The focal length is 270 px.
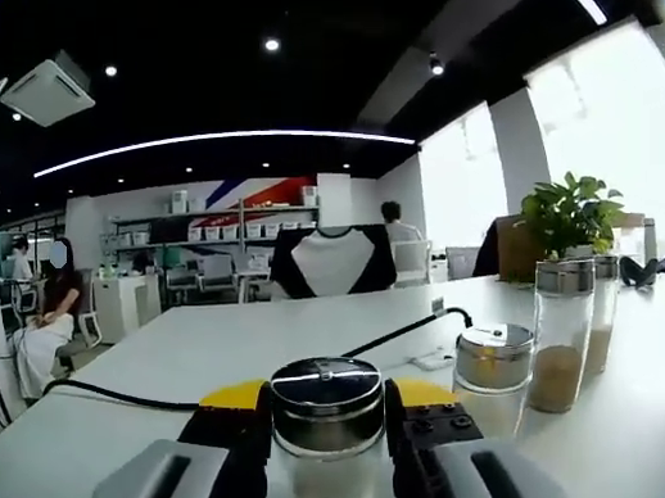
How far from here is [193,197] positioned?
4629 millimetres

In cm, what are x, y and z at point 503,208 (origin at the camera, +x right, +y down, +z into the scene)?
(190.1, -47.3, 254.3)

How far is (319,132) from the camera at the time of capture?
3.434 meters

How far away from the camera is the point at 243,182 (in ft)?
15.972

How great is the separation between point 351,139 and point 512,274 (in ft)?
13.347

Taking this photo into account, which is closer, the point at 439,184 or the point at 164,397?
the point at 164,397

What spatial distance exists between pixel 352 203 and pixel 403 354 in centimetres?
494.2

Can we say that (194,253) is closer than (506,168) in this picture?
No

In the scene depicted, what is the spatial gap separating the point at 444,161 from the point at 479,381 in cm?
398.4

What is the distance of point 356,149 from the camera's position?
476.3 centimetres

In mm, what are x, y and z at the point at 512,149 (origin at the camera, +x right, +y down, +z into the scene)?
(1898, -1078, 2247)

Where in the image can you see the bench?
[297,329]

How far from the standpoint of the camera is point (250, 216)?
4743 mm

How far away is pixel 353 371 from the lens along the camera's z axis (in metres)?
0.098

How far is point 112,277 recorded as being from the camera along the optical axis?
7.767 feet

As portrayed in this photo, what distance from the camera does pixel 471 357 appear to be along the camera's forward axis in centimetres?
11.0

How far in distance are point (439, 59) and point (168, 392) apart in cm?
315.0
